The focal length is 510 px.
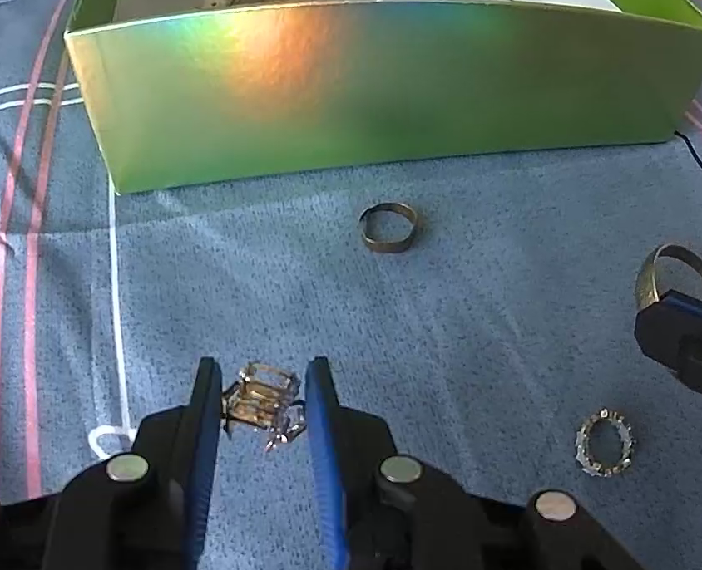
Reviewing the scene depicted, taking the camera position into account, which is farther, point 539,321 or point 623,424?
point 539,321

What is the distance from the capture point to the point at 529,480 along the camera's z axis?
0.14 meters

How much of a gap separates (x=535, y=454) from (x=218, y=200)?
0.14 m

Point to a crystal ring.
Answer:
(606, 444)

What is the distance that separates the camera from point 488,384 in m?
0.15

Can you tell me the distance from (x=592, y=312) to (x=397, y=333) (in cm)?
7.5

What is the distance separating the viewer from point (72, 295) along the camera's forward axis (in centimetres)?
15.1

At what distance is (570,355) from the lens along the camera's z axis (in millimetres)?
162

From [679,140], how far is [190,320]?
25.9 cm

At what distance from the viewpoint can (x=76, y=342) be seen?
0.14m

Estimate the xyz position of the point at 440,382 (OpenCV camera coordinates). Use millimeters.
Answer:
(28, 30, 153)

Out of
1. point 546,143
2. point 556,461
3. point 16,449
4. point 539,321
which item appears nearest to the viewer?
point 16,449

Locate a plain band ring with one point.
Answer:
[390,227]

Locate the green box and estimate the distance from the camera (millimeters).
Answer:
(386, 106), 168 millimeters

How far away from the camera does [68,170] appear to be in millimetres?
181

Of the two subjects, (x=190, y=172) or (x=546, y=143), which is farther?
(x=546, y=143)

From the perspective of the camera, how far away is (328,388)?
10.8 centimetres

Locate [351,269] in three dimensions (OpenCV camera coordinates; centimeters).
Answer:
(0.0, -0.5, 16.9)

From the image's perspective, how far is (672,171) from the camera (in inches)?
8.65

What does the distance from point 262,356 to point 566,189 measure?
0.14 m
